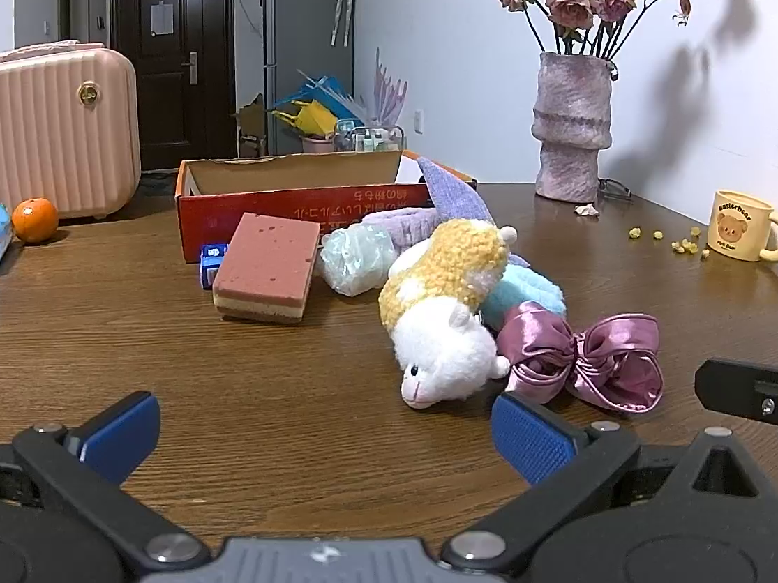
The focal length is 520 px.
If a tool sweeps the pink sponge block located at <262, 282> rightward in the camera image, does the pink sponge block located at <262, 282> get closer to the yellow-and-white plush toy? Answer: yes
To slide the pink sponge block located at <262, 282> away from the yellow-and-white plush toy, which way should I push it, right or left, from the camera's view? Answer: left
